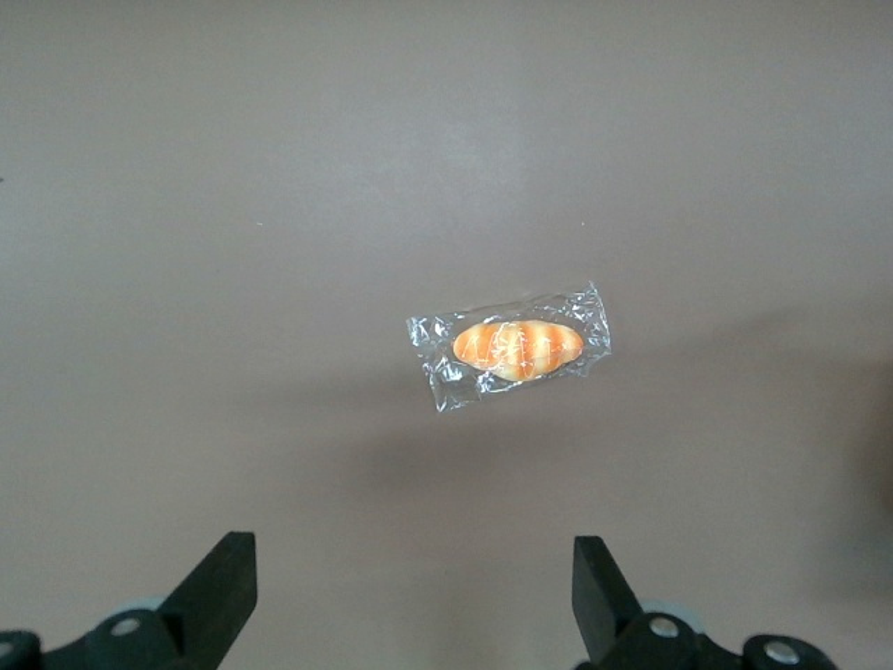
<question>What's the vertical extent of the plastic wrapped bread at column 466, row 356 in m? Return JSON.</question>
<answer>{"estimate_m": 0.031}</answer>
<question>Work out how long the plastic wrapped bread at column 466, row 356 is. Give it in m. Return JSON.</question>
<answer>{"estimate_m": 0.198}</answer>
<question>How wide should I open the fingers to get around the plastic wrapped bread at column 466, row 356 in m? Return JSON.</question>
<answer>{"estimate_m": 0.087}</answer>
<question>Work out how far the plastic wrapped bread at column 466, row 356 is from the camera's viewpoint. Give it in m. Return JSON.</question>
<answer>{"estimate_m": 0.558}</answer>
